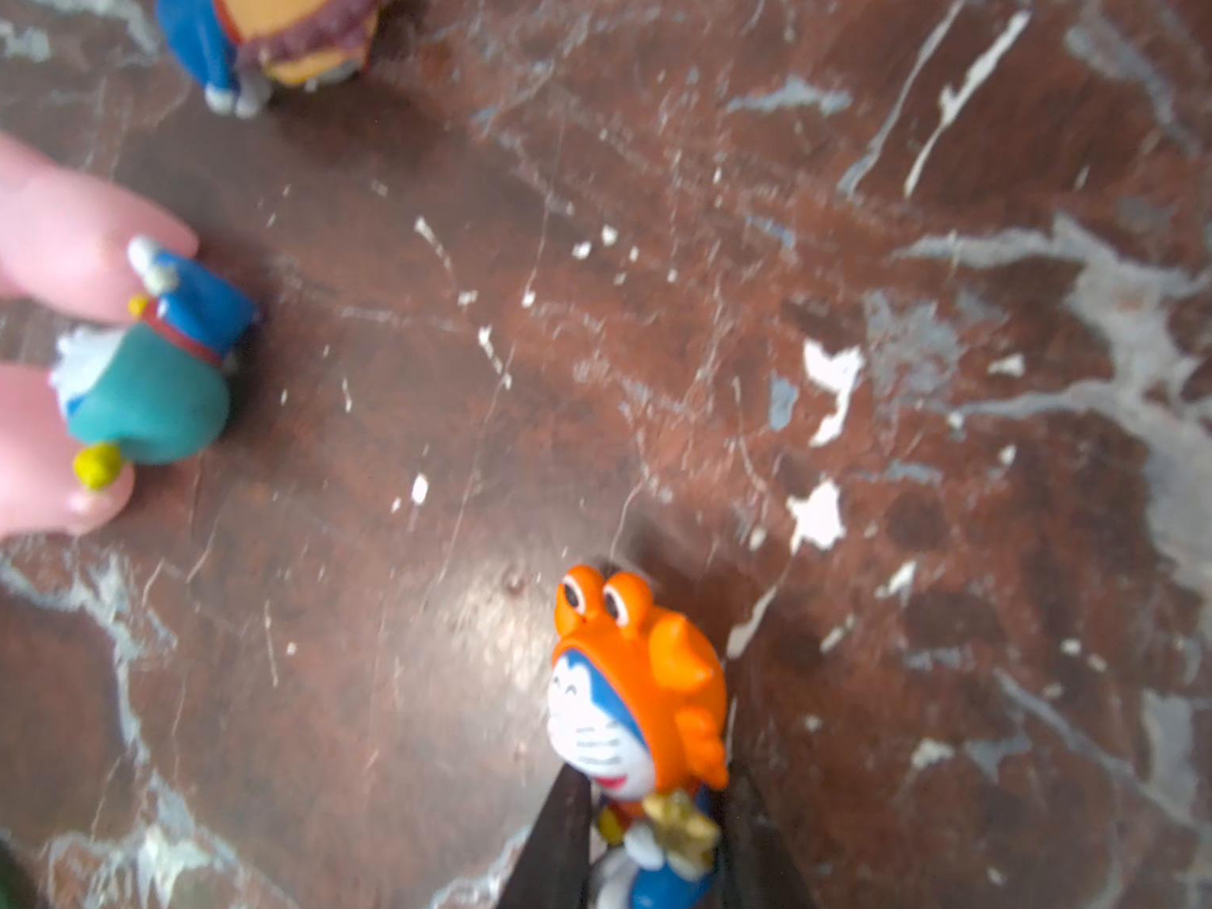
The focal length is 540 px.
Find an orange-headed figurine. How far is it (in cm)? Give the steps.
Pixel: (637, 682)
Endpoints: (558, 752), (725, 750)
Size in the image = sqrt((725 - 558)^2 + (752 - 750)^2) = 167 px
Actual size ≈ 2.5 cm
Depth = focal length * actual size / size in the image = 540 * 2.5 / 167 = 8.1 cm
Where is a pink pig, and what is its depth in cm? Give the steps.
Pixel: (60, 223)
Endpoints: (33, 297), (91, 176)
Size in the image = sqrt((91 - 33)^2 + (297 - 176)^2) = 134 px
Actual size ≈ 3.0 cm
Depth = focal length * actual size / size in the image = 540 * 3.0 / 134 = 12.1 cm
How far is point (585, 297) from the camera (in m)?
0.11
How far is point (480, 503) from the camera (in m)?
0.11
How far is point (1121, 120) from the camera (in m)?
0.09
